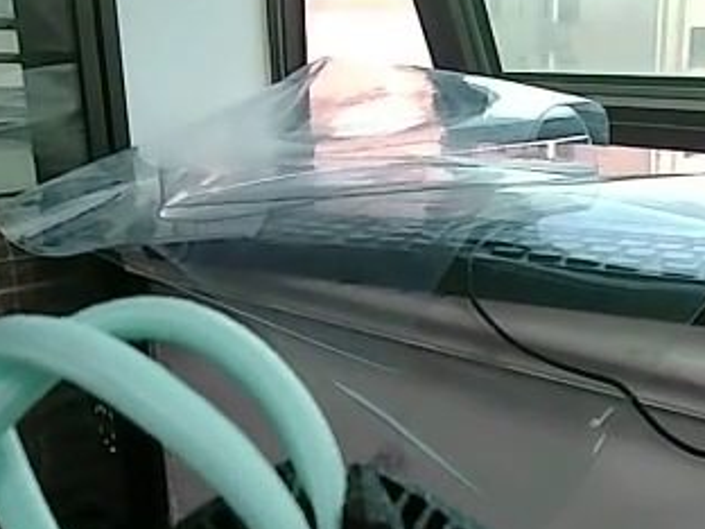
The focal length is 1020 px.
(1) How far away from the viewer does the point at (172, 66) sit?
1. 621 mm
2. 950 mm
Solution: 2
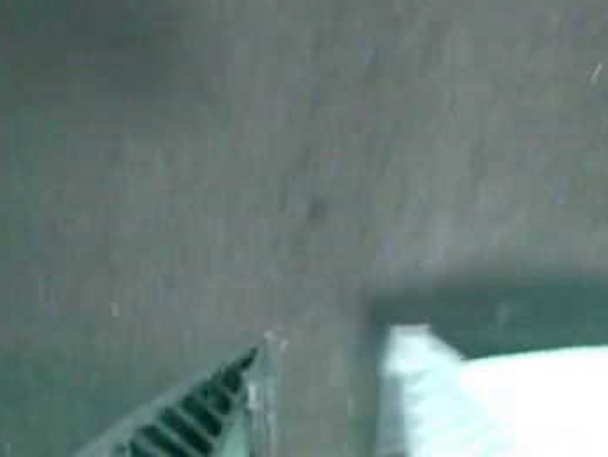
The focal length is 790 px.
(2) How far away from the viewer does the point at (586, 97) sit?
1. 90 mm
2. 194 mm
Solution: 2
